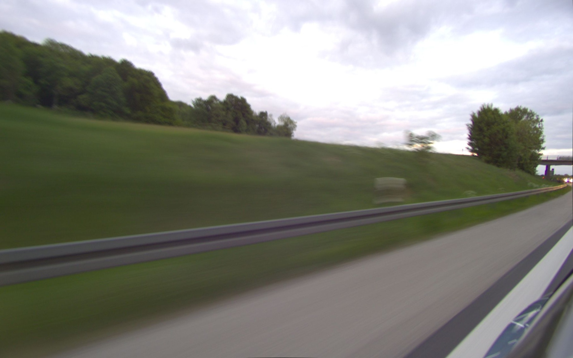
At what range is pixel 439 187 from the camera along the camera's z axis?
16.2 meters

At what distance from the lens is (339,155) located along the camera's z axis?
609 inches

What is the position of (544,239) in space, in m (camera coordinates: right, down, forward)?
(6.34, 1.48, 7.17)

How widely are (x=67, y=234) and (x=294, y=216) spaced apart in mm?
5211

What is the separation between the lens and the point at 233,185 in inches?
328

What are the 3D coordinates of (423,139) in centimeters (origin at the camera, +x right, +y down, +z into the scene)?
(884, -218, 1866)

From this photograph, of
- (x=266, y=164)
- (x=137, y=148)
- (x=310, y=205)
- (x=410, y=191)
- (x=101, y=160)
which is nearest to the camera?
(x=101, y=160)

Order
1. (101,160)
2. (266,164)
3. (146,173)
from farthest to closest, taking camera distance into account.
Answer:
(266,164) → (146,173) → (101,160)

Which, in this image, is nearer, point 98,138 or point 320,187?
point 98,138

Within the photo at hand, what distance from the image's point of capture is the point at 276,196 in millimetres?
8728

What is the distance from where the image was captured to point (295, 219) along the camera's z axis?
8236 millimetres

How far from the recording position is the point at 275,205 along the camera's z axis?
8300mm

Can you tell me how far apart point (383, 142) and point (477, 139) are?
2874cm

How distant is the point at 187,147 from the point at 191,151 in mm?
232

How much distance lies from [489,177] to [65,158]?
31.5 metres

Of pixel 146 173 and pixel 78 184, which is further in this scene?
pixel 146 173

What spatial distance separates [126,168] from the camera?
6826 mm

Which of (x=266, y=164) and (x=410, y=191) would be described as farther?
(x=410, y=191)

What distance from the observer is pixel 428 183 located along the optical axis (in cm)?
1621

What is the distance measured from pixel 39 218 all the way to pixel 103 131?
4333mm

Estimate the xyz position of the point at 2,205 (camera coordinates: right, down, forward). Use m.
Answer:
(-4.93, 0.50, 5.22)

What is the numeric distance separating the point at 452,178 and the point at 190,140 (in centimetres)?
1786

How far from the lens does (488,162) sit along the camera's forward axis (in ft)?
126
